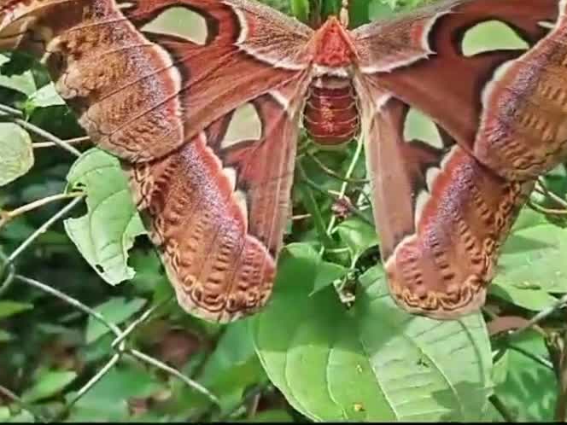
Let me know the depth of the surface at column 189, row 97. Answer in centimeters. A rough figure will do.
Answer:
57 centimeters
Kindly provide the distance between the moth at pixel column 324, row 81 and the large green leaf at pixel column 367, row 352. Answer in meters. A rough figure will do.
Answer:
0.10 meters
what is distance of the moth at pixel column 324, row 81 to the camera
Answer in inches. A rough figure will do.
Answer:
22 inches
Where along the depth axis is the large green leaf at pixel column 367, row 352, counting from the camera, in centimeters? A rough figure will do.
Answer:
62 centimeters
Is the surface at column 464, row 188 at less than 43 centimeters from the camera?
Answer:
No
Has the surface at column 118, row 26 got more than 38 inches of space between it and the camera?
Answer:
No
